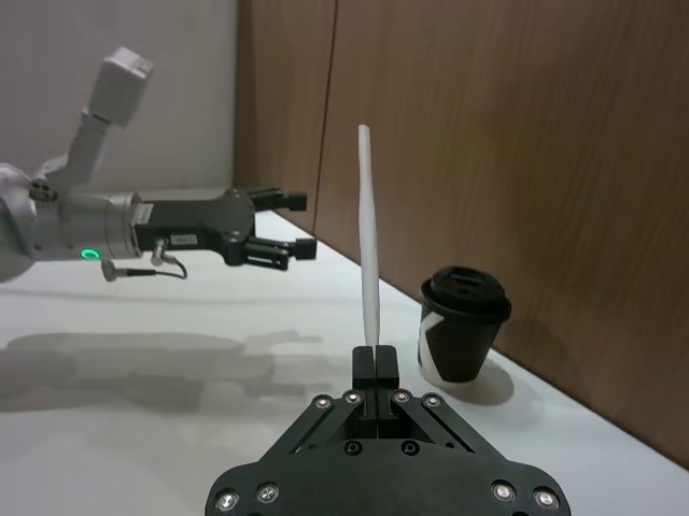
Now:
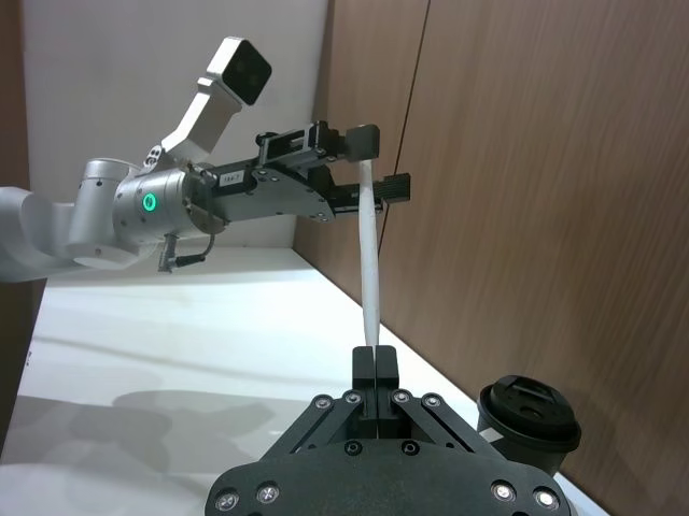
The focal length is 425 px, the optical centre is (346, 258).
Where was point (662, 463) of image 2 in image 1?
[578, 325]
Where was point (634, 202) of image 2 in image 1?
[550, 91]
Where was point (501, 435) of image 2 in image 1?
[442, 317]
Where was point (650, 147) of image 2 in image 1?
[563, 34]
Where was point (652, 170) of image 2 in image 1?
[565, 57]
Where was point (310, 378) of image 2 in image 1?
[261, 300]
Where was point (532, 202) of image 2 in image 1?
[459, 104]
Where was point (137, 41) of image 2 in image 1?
out of view
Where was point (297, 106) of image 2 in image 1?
[217, 31]
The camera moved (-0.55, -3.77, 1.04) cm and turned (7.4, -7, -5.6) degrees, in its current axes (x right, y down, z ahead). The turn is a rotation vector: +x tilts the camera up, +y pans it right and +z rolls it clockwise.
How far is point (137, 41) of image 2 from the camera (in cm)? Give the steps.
In image 1: out of view, so can't triangulate
Estimated depth ≈ 80.6 cm
